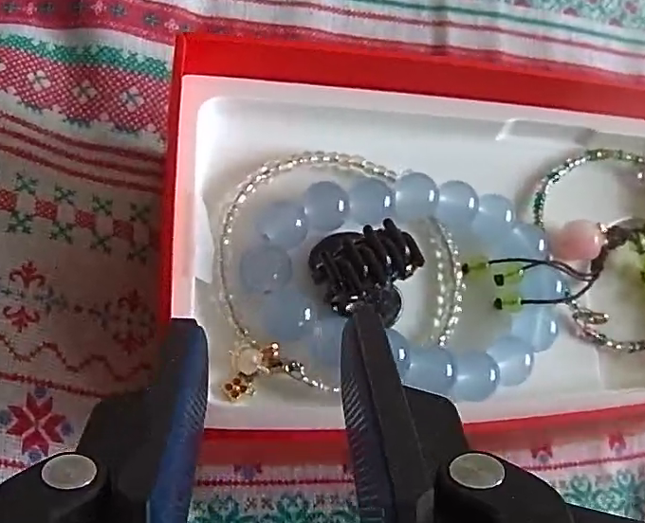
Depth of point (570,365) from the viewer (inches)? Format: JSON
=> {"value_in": 6.8}
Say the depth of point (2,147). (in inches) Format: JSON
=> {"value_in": 6.9}
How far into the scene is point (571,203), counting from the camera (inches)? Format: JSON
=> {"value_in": 7.5}
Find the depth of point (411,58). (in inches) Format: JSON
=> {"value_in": 6.8}
